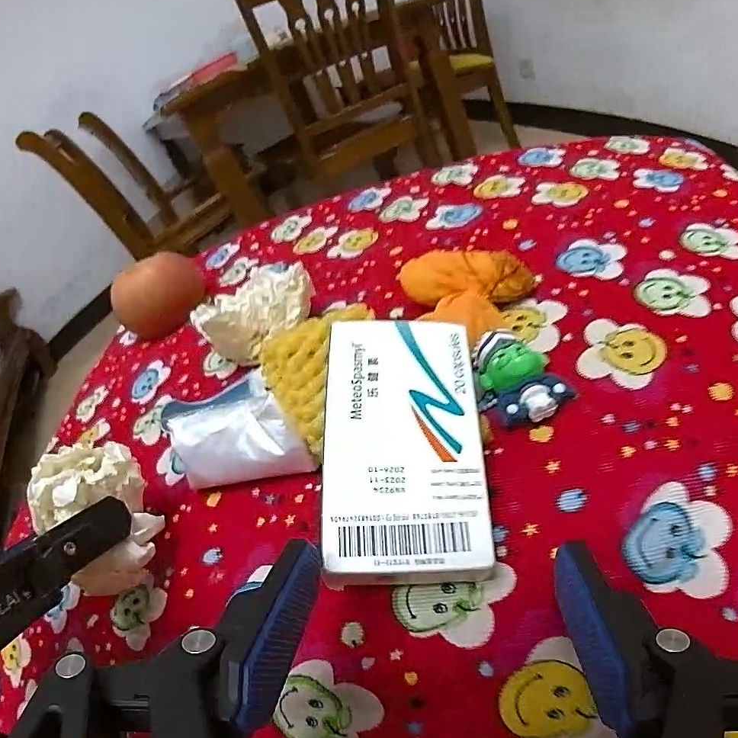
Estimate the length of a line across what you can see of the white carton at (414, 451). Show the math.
Real span ≈ 4.8 cm
Edge pixels: (324, 453), (482, 451)
Span in the image = √((482 - 324)² + (453 - 451)²) = 158 px
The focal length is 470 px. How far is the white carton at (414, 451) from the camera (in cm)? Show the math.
Distance from the camera = focal length × real span / span in the image = 470 × 4.8 / 158 = 14.3 cm
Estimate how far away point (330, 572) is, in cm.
12.3
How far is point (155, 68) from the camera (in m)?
1.370
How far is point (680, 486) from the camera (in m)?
0.141
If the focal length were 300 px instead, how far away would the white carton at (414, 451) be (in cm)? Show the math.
Distance from the camera = focal length × real span / span in the image = 300 × 4.8 / 158 = 9.1 cm
